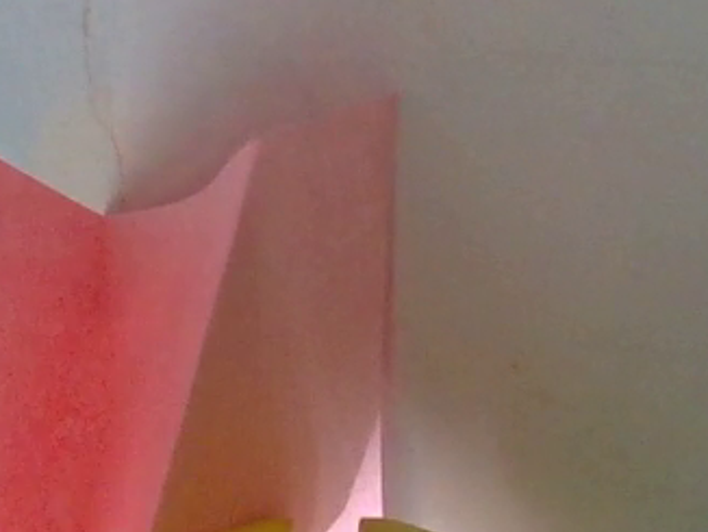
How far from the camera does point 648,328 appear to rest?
0.065 meters

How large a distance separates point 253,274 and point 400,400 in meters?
0.025

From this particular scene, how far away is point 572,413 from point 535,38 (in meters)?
0.033

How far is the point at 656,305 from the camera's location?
0.063 metres

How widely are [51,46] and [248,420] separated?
0.067 meters

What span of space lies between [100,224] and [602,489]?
0.288 ft

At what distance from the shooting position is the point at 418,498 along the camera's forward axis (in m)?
0.103

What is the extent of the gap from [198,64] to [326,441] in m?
0.048

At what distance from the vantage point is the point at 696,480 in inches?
2.68

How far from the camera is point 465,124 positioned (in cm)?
7.0

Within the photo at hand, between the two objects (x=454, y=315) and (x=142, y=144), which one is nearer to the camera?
(x=454, y=315)

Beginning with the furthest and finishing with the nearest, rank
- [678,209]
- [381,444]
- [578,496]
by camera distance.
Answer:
[381,444]
[578,496]
[678,209]

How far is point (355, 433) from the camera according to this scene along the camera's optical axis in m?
0.105

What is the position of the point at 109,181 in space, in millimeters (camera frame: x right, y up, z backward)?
(-39, 13, -134)

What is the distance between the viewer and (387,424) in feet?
0.331

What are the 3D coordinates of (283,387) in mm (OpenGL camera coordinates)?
(-9, -15, -107)

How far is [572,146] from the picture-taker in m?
0.063

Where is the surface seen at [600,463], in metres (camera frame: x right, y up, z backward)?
(0.021, -0.017, -0.076)

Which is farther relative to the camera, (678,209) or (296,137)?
(296,137)

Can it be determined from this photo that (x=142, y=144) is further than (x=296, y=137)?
Yes

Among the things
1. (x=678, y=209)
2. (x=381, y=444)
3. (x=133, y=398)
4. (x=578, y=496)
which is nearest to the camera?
(x=678, y=209)

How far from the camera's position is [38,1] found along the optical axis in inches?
4.93

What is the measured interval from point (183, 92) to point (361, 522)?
0.179 ft
